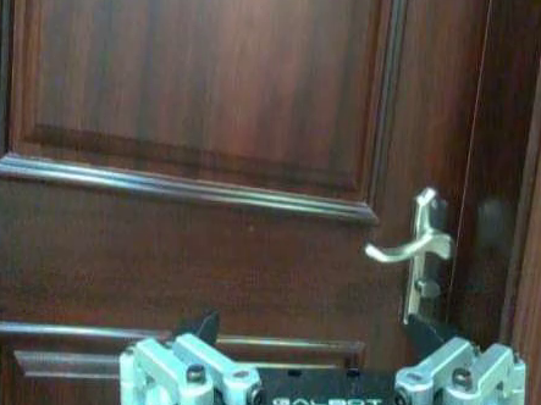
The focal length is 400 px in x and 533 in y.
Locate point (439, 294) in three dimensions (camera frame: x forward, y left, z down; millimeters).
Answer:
(512, -225, 92)

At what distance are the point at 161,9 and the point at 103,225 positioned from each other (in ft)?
0.63

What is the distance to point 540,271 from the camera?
418 mm

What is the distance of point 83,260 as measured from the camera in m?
0.46

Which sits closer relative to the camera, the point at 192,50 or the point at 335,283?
the point at 192,50

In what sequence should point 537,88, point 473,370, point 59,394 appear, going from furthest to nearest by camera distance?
point 59,394 > point 537,88 > point 473,370

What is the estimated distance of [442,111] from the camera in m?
0.50

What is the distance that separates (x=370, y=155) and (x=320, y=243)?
0.345 ft

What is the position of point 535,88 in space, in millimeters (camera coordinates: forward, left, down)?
(410, -290, -94)

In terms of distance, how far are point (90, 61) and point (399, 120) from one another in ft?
1.20

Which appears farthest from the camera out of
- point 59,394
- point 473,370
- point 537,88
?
point 59,394

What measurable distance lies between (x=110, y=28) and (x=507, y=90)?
18.09 inches

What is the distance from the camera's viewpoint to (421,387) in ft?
0.40

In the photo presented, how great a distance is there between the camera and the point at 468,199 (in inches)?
19.79

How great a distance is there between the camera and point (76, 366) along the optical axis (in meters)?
0.47

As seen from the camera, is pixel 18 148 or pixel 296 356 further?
pixel 296 356

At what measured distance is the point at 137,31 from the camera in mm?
442

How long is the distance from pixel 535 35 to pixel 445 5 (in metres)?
0.11

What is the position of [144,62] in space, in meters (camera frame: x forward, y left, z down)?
(0.447, 0.139, -0.117)

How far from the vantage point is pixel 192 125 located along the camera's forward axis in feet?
1.51

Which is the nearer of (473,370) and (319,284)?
(473,370)

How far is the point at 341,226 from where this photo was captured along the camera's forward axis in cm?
49.9

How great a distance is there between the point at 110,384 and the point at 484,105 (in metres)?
0.53
